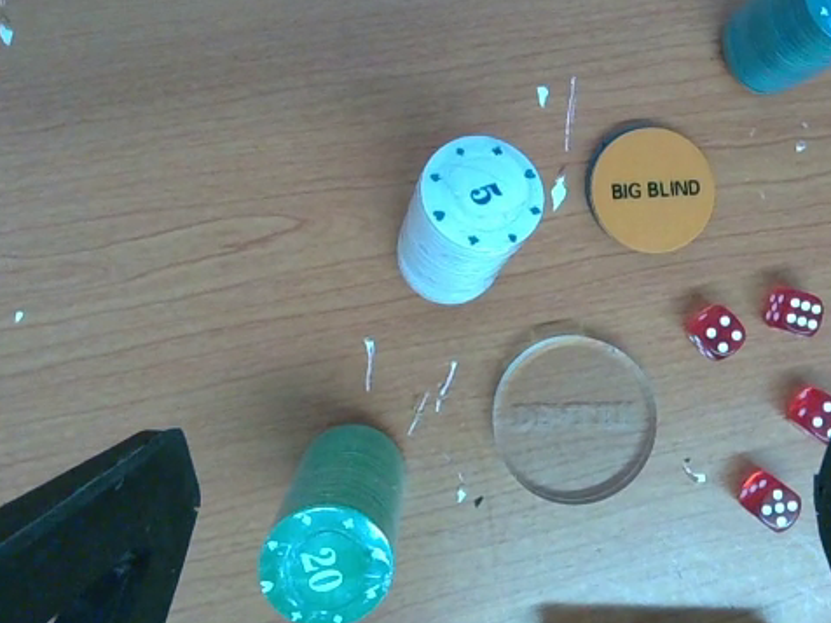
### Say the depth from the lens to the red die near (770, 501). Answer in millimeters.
246 mm.

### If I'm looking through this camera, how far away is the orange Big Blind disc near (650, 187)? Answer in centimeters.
26.2 cm.

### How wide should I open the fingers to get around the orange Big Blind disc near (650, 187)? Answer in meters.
0.049 m.

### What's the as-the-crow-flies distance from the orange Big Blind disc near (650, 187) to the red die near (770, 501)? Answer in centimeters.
12.3 cm.

